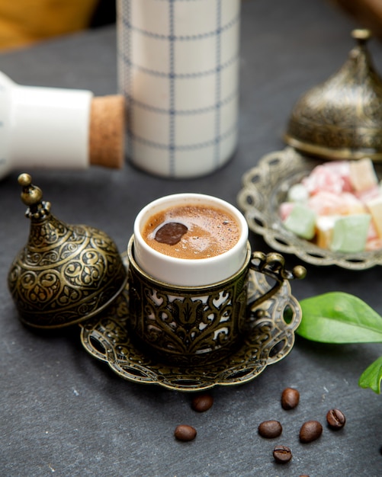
Operator: What's the camera depth reading for the white ceramic cup @ [189, 266]? A rough figure will do.
Robot: ~48 cm.
Operator: Judge whether the cork stopper lies more than 30 cm away from the camera. Write 1 for yes and 0 for no.
Robot: 1
Operator: Find the distance between the white ceramic cup @ [189, 266] and the decorative metal dome lid @ [62, 268]. A rough figure will do.
Robot: ~8 cm.
Operator: Estimate the real-world distance between point [357, 362] and the cork stopper @ [107, 131]. A rough figure will do.
Robot: ~22 cm.
Operator: Calculate the distance from the lokum piece @ [351, 233] to the turkish coffee cup @ [194, 278]. A rough figure will do.
Robot: ~13 cm.
Operator: What's the distance from my viewpoint to the turkish coffee cup @ [194, 278]? A rough figure will do.
Robot: ~49 cm.
Operator: what is distance between the ornate metal tray @ [204, 376] and point [213, 336]
A rough figure will do.
Robot: ~2 cm.
Operator: What distance separates the lokum piece @ [351, 233] from the camera? A rough figure will do.
Robot: ~58 cm.
